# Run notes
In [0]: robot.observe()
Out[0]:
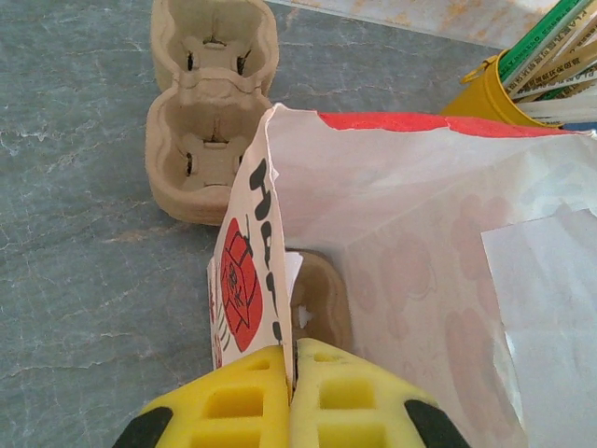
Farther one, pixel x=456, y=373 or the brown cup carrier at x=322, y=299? The brown cup carrier at x=322, y=299
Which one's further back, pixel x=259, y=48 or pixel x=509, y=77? Pixel x=509, y=77
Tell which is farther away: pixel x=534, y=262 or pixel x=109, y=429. Pixel x=109, y=429
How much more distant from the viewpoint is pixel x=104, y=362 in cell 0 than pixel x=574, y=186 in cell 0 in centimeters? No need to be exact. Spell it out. Sixteen centimetres
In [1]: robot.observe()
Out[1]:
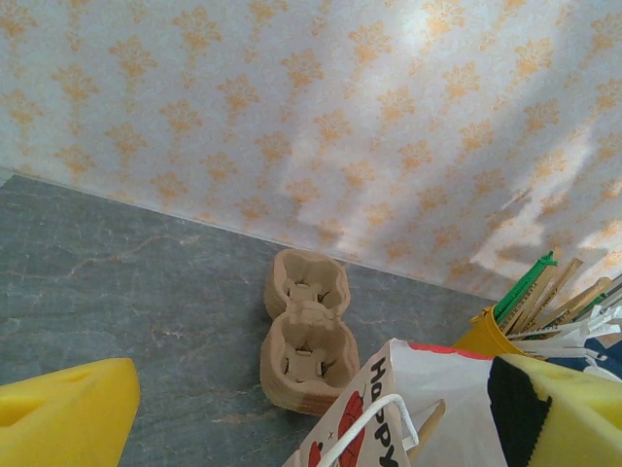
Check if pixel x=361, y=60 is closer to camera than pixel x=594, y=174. Yes
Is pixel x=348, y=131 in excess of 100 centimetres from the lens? No
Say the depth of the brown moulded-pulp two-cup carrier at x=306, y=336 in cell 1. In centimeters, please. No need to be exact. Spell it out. Forty-seven centimetres
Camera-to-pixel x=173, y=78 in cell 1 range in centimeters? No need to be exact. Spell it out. Fifty-two centimetres
